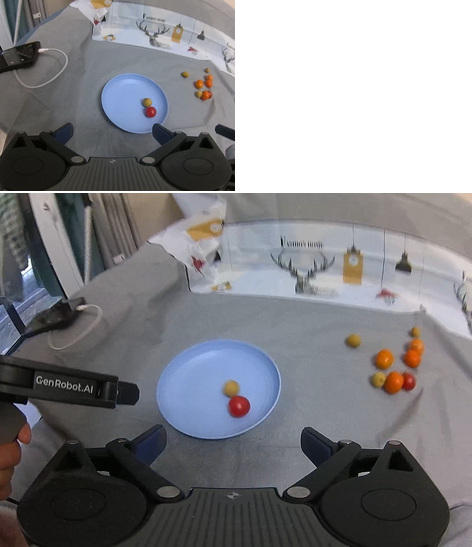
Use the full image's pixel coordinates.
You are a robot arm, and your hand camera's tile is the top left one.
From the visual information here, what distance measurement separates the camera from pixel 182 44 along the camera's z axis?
59.6cm

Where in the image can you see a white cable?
(60, 73)

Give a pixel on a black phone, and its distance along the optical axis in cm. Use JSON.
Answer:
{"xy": [13, 57], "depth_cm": 17.9}

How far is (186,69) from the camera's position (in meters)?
0.49

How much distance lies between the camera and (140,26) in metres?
0.58

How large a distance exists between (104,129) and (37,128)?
165 millimetres

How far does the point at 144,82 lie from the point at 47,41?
313 millimetres

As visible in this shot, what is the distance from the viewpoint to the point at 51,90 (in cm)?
23.6

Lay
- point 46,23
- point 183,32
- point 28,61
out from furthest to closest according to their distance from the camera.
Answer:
point 183,32
point 46,23
point 28,61

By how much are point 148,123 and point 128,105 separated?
7.6 centimetres

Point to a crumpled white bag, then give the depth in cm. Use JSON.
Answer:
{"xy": [99, 8], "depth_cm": 47.0}

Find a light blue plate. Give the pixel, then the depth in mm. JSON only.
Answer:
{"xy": [117, 90], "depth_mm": 363}

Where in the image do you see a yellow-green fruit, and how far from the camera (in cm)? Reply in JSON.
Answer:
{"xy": [147, 102], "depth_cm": 34.1}

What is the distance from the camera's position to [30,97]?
0.583 ft

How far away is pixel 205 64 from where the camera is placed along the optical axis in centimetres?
52.3

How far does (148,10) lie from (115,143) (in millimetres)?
624

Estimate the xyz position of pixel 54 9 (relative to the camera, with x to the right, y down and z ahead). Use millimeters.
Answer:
(-480, -673, 670)

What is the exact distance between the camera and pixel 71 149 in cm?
25.3

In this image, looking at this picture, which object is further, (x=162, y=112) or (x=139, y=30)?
(x=139, y=30)

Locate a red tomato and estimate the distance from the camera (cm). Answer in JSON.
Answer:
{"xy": [150, 111], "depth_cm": 32.0}

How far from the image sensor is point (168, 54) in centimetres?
52.9

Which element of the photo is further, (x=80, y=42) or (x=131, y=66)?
(x=131, y=66)

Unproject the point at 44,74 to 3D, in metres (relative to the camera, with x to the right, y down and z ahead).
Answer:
(-0.147, -0.042, 0.212)
